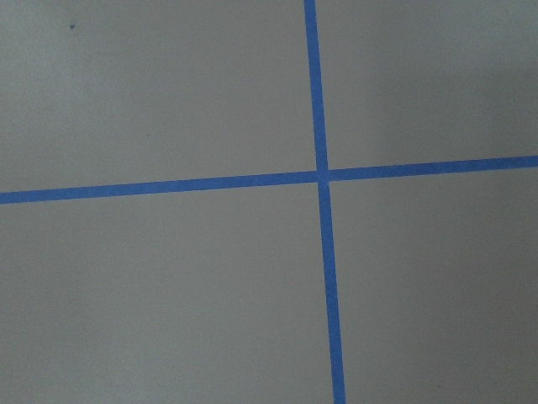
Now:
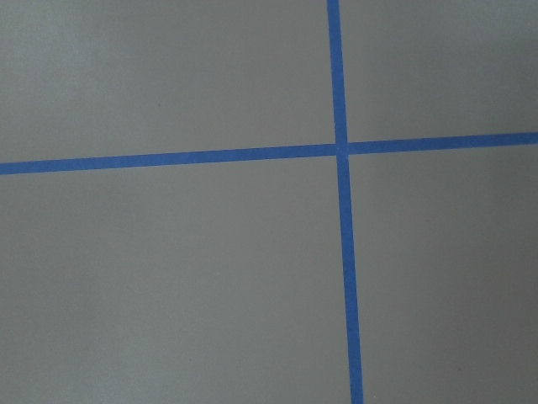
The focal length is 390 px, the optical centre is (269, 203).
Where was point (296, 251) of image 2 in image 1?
[280, 274]
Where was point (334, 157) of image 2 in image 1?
[316, 184]
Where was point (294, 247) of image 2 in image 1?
[278, 271]
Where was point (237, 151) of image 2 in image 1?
[223, 178]
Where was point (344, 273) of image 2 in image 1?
[326, 294]
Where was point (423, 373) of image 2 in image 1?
[404, 390]
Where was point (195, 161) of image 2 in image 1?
[183, 189]
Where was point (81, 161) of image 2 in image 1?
[74, 190]
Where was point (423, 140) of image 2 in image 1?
[399, 166]
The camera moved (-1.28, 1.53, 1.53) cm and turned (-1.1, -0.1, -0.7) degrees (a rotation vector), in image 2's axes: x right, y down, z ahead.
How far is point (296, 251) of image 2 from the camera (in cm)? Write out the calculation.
Match in image 1: (280, 274)
Lens distortion: small
Corrected for the turn = (280, 274) rotated by (1.1, 0.1, 0.7) degrees = (280, 266)
Shift in x = 280 - 296 = -16 px
Pixels from centre = 280 - 269 = 11 px
Depth = (focal length * move right - pixels from centre * move ahead) / shift = (390 * (-1.28) - 11 * 1.53) / (-16) = (-499.2 - 16.83) / (-16) = -516.03 / (-16) = 32.3 cm
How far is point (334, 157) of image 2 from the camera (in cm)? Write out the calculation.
Match in image 1: (316, 184)
Lens distortion: small
Corrected for the turn = (316, 184) rotated by (1.1, 0.1, 0.7) degrees = (317, 177)
Shift in y = 177 - 157 = 20 px
Pixels from centre = 177 - 203 = -26 px
Depth = (focal length * move down - pixels from centre * move ahead) / shift = (390 * 1.53 - (-26) * 1.53) / 20 = (596.7 - (-39.78)) / 20 = 636.48 / 20 = 31.8 cm
